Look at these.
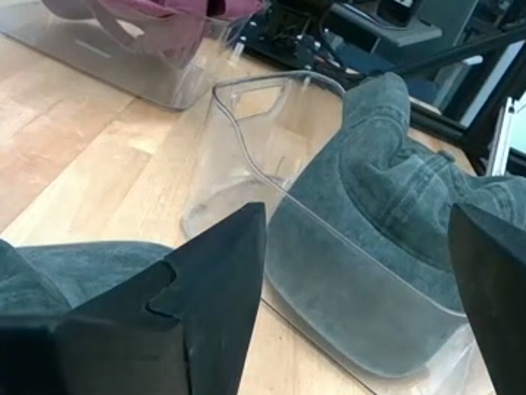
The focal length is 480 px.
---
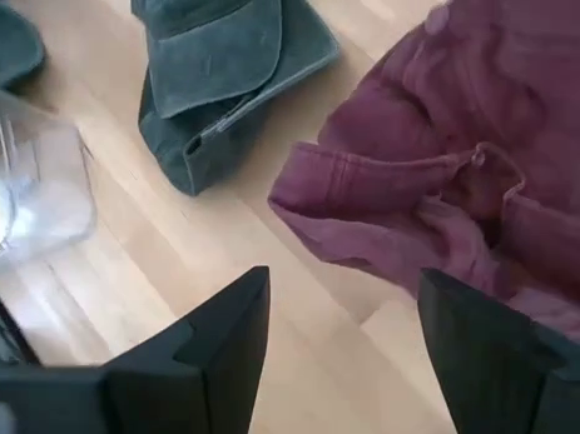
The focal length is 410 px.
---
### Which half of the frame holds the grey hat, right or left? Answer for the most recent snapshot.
left

